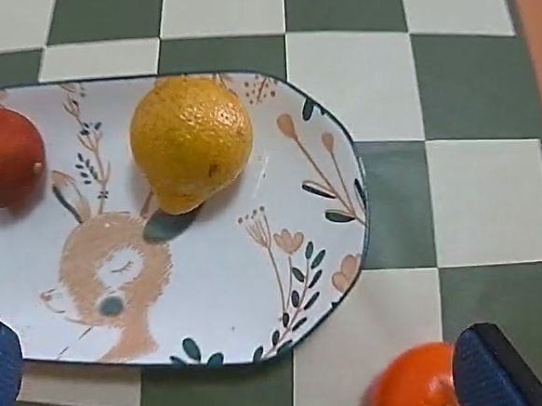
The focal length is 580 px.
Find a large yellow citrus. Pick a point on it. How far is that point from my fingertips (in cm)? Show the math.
Where the fingertips would meet: pixel (238, 327), depth ≈ 12.9 cm
Large yellow citrus: pixel (191, 143), depth ≈ 26.8 cm
Forward = object depth − fingertip depth = 26.8 − 12.9 = 13.9 cm
Right of the fingertips ≈ -2.1 cm
Down from the fingertips ≈ -4.9 cm
Distance = √(forward² + right² + down²) = √(13.9² + (-2.1)² + (-4.9)²) = 14.9 cm
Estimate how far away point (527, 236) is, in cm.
29.8
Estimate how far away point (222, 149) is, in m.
0.27
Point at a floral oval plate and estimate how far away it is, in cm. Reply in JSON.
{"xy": [17, 281], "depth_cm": 30.6}
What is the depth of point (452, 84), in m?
0.34
